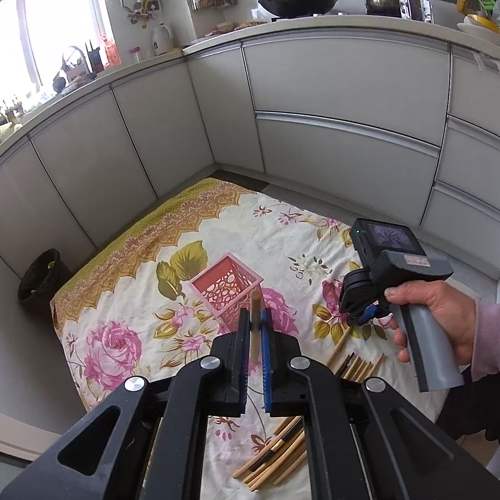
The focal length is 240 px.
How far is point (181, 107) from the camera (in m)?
1.004
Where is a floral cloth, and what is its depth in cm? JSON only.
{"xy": [129, 314], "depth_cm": 42.2}
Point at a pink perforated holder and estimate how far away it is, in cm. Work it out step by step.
Location: (225, 285)
Endpoints: (209, 309), (245, 265)
Apparent span = sqrt((245 - 209)^2 + (309 - 265)^2) = 57 px
Real span: about 7.9 cm
Depth = focal length * real span / apparent span = 240 * 7.9 / 57 = 33.3 cm
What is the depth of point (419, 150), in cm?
56.3
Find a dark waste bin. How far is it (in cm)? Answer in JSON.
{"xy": [53, 278], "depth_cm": 60.7}
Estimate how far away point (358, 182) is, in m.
0.815
